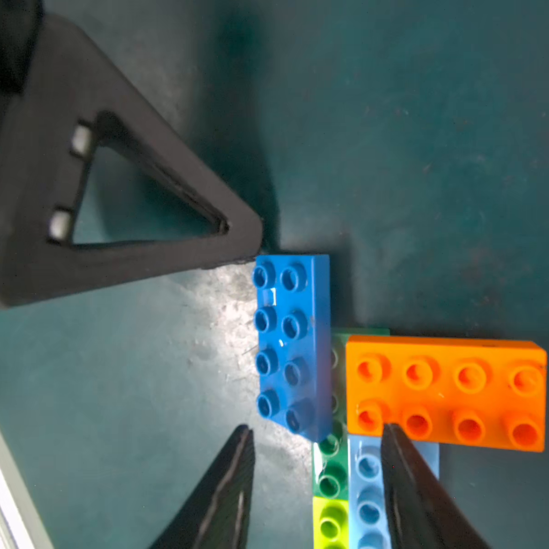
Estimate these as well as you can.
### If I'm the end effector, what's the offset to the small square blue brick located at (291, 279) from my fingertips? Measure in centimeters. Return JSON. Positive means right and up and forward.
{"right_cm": -0.6, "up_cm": 3.2, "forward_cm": 4.3}

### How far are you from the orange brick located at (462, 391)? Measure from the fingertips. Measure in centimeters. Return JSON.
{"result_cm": 5.4}

